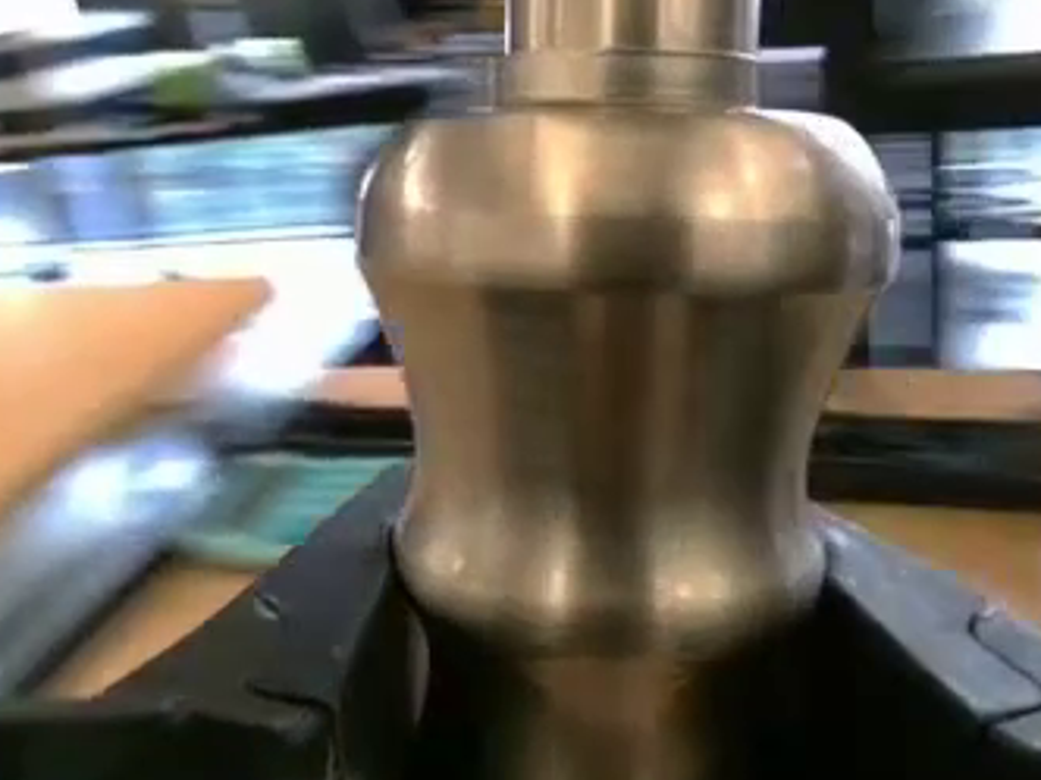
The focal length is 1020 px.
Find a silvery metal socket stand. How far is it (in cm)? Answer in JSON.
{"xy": [625, 233], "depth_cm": 6.9}
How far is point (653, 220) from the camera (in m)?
0.069
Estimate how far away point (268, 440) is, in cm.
79.1
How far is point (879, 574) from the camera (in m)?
0.078
